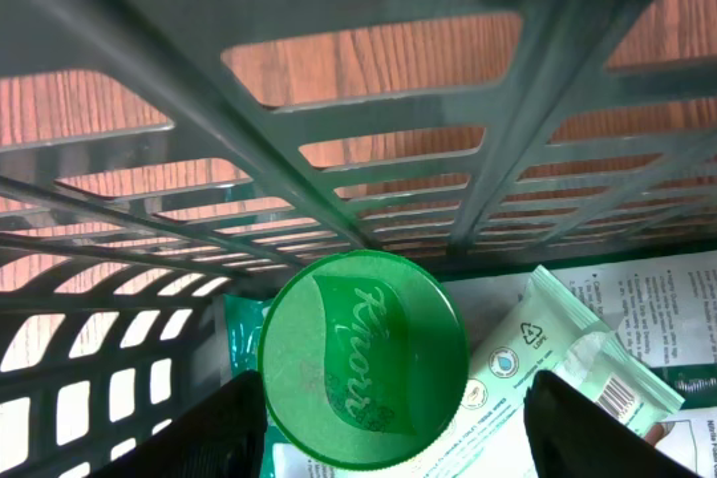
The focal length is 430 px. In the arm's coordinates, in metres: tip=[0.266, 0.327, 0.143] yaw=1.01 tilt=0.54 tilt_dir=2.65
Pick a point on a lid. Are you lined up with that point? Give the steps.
Lid: at (361, 353)
Going straight down, the gripper lands at: (395, 358)
Offset right in the picture ≈ -0.010 m
Offset up in the picture ≈ 0.001 m
Picture right, in the arm's axes = (cos(yaw), sin(yaw)) = (cos(1.01), sin(1.01)) = (0.532, 0.847)
Picture up, in the arm's axes = (-sin(yaw), cos(yaw)) = (-0.847, 0.532)
Move = offset right * picture right + offset up * picture up = -0.010 * (0.532, 0.847) + 0.001 * (-0.847, 0.532) = (-0.006, -0.008) m
New position = tip + move = (0.266, 0.327) + (-0.006, -0.008) = (0.260, 0.319) m
Distance to move = sqrt((-0.006)^2 + (-0.008)^2) = 0.010 m
Lined up (within 0.02 m)? 0.010 < 0.02, so yes
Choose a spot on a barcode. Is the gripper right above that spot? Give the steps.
Barcode: at (616, 400)
Going straight down, the gripper lands at: (395, 358)
Offset right in the picture ≈ 0.095 m
Offset up in the picture ≈ -0.029 m
Picture right, in the arm's axes = (cos(yaw), sin(yaw)) = (cos(1.01), sin(1.01)) = (0.532, 0.847)
Picture up, in the arm's axes = (-sin(yaw), cos(yaw)) = (-0.847, 0.532)
Move = offset right * picture right + offset up * picture up = 0.095 * (0.532, 0.847) + (-0.029) * (-0.847, 0.532) = (0.075, 0.065) m
New position = tip + move = (0.266, 0.327) + (0.075, 0.065) = (0.341, 0.392) m
Distance to move = sqrt(0.075^2 + 0.065^2) = 0.099 m
Lined up (within 0.02 m)? 0.099 >= 0.02, so no
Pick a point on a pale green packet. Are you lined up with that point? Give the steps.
Pale green packet: at (598, 367)
Going straight down, the gripper lands at: (395, 358)
Offset right in the picture ≈ 0.088 m
Offset up in the picture ≈ -0.016 m
Picture right, in the arm's axes = (cos(yaw), sin(yaw)) = (cos(1.01), sin(1.01)) = (0.532, 0.847)
Picture up, in the arm's axes = (-sin(yaw), cos(yaw)) = (-0.847, 0.532)
Move = offset right * picture right + offset up * picture up = 0.088 * (0.532, 0.847) + (-0.016) * (-0.847, 0.532) = (0.060, 0.066) m
New position = tip + move = (0.266, 0.327) + (0.060, 0.066) = (0.326, 0.393) m
Distance to move = sqrt(0.060^2 + 0.066^2) = 0.089 m
Lined up (within 0.02 m)? 0.089 >= 0.02, so no
